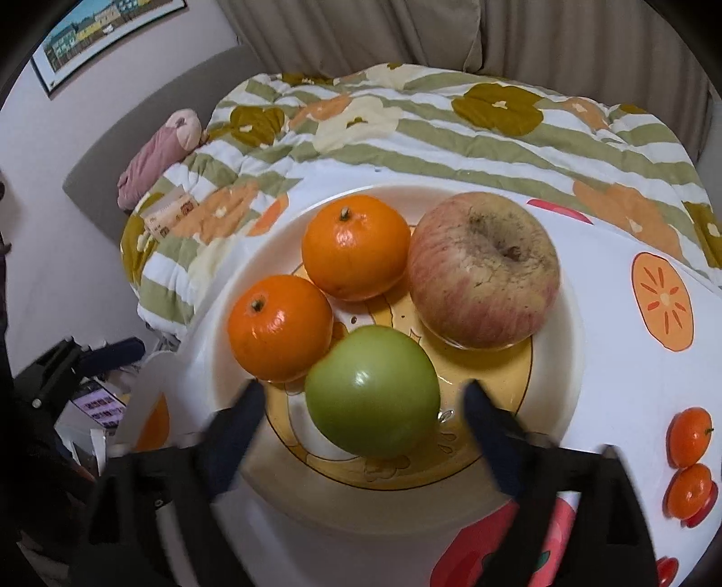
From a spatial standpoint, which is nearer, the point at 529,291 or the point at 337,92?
the point at 529,291

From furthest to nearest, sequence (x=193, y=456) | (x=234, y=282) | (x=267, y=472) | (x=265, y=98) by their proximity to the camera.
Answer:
1. (x=265, y=98)
2. (x=234, y=282)
3. (x=267, y=472)
4. (x=193, y=456)

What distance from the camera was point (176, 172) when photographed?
0.642 meters

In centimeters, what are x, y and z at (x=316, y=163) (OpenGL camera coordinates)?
(-11.2, 35.9, -61.4)

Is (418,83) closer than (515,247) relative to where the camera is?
No

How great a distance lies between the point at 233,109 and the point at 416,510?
1195 mm

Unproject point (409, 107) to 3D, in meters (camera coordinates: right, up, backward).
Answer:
(0.130, 0.551, -0.606)

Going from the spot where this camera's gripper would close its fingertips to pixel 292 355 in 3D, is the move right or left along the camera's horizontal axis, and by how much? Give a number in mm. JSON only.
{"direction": "left", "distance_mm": 33}

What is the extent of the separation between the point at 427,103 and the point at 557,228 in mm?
676

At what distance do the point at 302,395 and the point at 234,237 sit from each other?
51.5 centimetres

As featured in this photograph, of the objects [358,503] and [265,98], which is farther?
[265,98]

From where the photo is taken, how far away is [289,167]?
0.644 meters

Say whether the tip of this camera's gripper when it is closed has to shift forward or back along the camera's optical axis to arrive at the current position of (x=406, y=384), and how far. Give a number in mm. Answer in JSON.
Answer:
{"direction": "back", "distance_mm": 41}

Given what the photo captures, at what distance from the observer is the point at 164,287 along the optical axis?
549 millimetres

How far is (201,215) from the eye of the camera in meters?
0.605

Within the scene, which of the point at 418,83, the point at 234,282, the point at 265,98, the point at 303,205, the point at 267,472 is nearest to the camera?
the point at 267,472

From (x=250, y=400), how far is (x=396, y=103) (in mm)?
831

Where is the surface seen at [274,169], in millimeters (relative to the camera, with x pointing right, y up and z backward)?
(-233, 372, -648)

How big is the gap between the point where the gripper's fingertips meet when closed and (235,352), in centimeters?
6.7

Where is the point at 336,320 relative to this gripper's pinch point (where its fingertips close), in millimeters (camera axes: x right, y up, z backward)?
(-16, 30, -36)

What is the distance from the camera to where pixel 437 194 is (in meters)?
0.161

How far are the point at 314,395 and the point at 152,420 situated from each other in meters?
0.162

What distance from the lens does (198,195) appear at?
2.106ft

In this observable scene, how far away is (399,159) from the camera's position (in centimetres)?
53.5

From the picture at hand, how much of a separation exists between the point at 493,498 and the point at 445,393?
2.38 inches

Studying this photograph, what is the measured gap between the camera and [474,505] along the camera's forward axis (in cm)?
8.1

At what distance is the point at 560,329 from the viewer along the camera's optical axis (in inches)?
4.21
